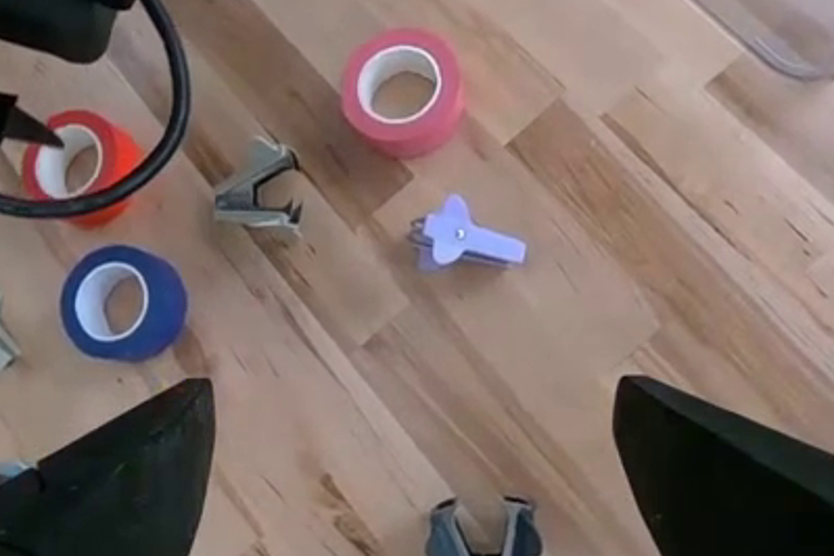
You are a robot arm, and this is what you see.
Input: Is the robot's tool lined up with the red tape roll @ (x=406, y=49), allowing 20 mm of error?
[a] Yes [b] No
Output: [b]
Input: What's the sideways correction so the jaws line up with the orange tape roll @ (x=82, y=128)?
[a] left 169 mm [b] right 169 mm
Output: [a]
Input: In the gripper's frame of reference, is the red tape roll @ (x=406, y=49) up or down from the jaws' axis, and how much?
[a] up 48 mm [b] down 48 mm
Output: [a]
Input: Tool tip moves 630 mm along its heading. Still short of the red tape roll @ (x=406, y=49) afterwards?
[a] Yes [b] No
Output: [b]
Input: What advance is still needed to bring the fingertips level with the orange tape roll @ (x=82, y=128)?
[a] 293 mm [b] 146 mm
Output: [a]
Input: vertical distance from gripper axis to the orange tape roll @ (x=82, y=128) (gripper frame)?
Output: up 6 mm
